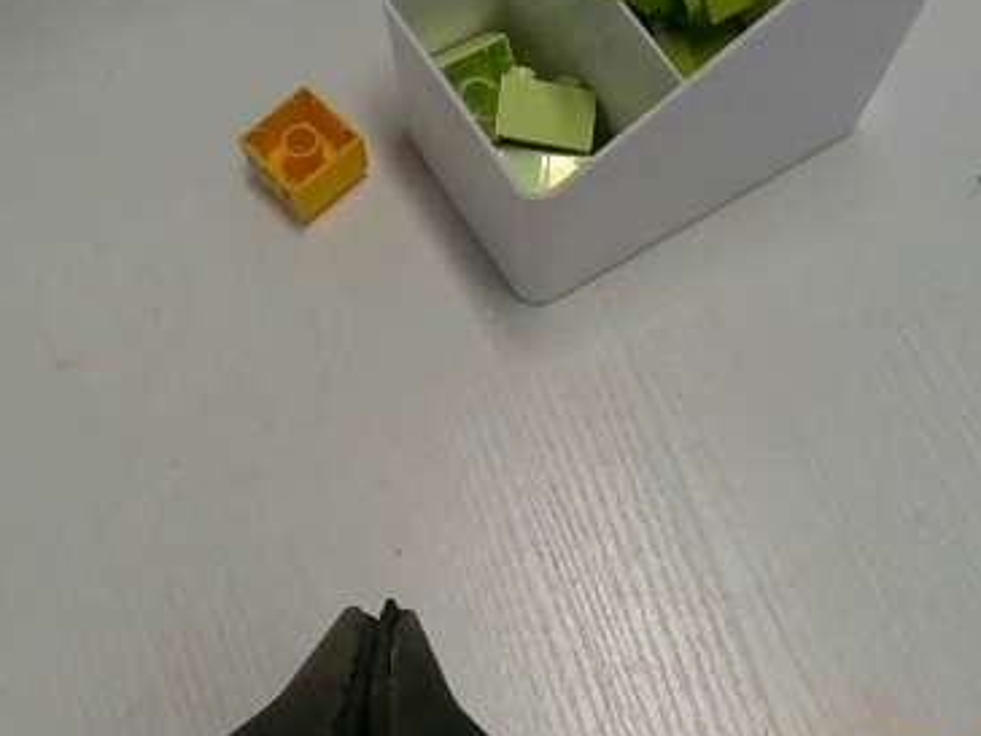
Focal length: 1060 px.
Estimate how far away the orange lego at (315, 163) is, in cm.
37.0
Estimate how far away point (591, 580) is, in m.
0.342
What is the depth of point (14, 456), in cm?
36.9
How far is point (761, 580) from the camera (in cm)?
33.8
